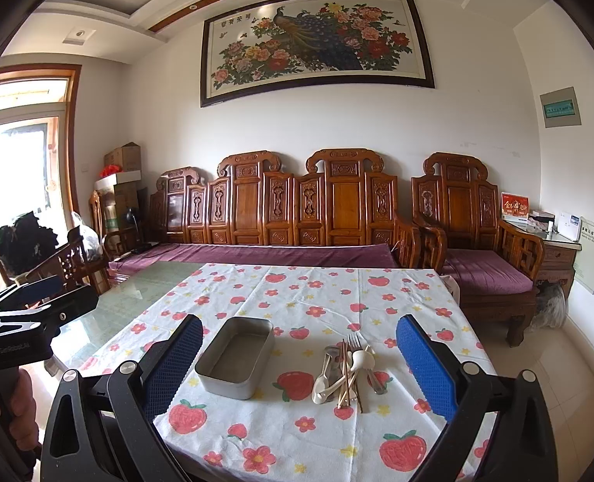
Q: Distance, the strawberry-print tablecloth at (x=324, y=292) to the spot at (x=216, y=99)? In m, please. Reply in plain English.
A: Between the strawberry-print tablecloth at (x=324, y=292) and the spot at (x=216, y=99), the distance is 1.74 meters.
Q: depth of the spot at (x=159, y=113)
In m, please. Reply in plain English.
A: The camera's distance to the spot at (x=159, y=113) comes out to 1.77 meters.
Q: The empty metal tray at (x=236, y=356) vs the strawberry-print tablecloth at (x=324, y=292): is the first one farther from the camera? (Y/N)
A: N
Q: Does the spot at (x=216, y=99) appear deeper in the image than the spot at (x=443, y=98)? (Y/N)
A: Y
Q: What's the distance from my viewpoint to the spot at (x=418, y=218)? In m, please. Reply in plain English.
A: The z-distance from the camera to the spot at (x=418, y=218) is 1.35 meters.
